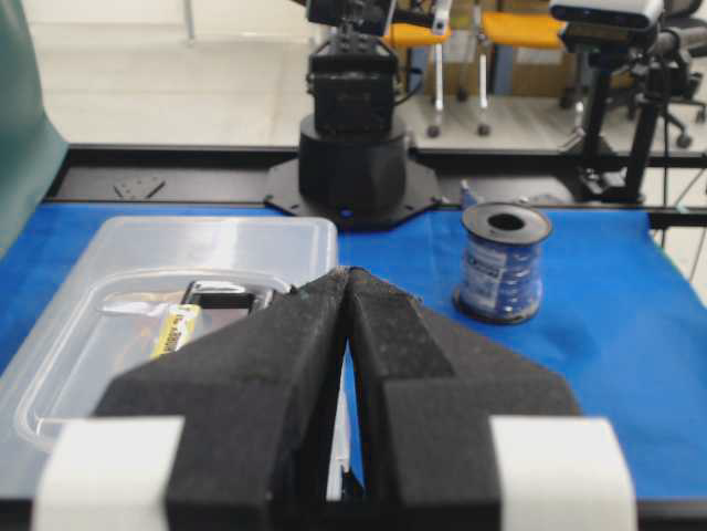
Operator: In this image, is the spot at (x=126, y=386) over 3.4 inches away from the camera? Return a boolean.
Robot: False
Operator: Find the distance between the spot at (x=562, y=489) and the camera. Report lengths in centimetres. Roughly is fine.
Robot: Estimated at 6 centimetres.
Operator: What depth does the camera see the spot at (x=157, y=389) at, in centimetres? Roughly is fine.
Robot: Estimated at 7 centimetres.
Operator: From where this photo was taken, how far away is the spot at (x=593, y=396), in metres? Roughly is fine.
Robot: Somewhere near 0.11 metres.
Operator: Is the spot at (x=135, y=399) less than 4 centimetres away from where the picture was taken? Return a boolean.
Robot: False
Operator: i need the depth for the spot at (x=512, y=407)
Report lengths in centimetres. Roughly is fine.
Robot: Estimated at 6 centimetres.
